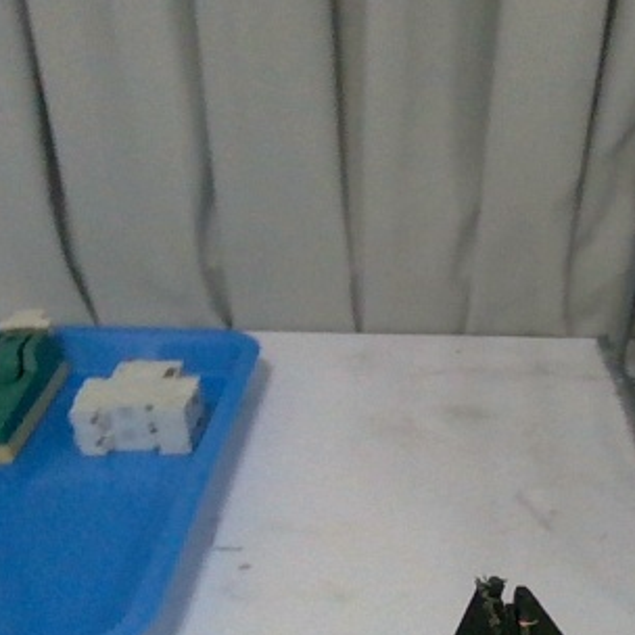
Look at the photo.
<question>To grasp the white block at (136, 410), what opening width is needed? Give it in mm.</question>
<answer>83 mm</answer>
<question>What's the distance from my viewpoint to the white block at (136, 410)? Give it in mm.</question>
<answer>540 mm</answer>
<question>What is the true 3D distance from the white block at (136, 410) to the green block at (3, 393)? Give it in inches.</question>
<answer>4.0 in</answer>
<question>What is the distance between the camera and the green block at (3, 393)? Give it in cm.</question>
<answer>56.1 cm</answer>
